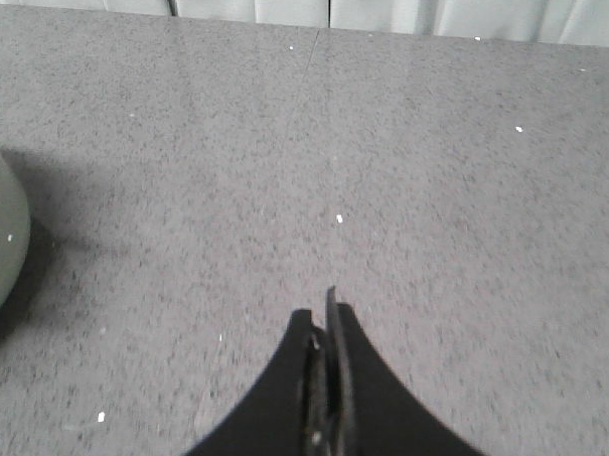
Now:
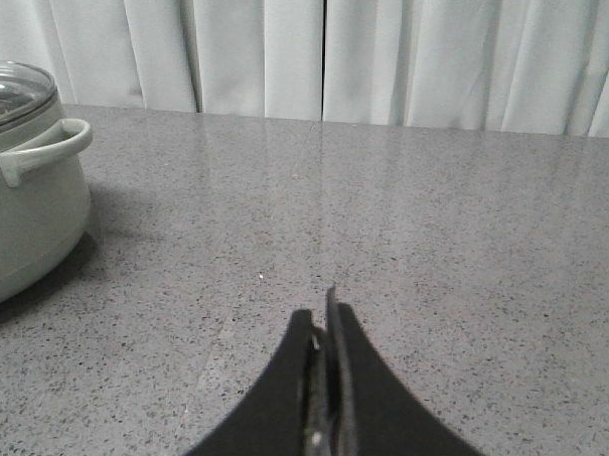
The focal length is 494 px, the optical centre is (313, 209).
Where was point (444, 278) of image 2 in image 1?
[475, 322]
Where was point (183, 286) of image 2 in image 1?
[151, 339]
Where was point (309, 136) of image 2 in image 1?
[312, 58]
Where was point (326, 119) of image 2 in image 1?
[335, 25]
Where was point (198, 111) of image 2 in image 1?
[173, 14]
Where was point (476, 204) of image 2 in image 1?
[521, 183]
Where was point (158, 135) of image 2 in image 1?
[122, 61]
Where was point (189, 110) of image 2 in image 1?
[161, 12]
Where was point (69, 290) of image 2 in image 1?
[14, 347]
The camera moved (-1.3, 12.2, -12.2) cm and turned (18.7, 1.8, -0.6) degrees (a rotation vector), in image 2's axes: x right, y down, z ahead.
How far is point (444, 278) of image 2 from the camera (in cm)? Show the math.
Same point in image 1: (475, 322)
Lens distortion: small
Without the rotation = (475, 322) rotated by (-18.7, -1.8, 0.6) degrees = (478, 512)
Shift in y = 512 - 278 = 234 px
Pixels from centre = 512 - 209 = 303 px
Depth = (focal length * move down - pixels from centre * move ahead) / shift = (494 * 12.2 - 303 * (-12.2)) / 234 = (6026.8 - (-3696.6)) / 234 = 9723.4 / 234 = 41.6 cm
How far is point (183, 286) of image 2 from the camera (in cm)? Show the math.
Same point in image 1: (151, 339)
Lens distortion: small
Without the rotation = (151, 339) rotated by (-18.7, -1.8, 0.6) degrees = (103, 536)
Shift in y = 536 - 286 = 250 px
Pixels from centre = 536 - 209 = 327 px
Depth = (focal length * move down - pixels from centre * move ahead) / shift = (494 * 12.2 - 327 * (-12.2)) / 250 = (6026.8 - (-3989.4)) / 250 = 10016.2 / 250 = 40.1 cm
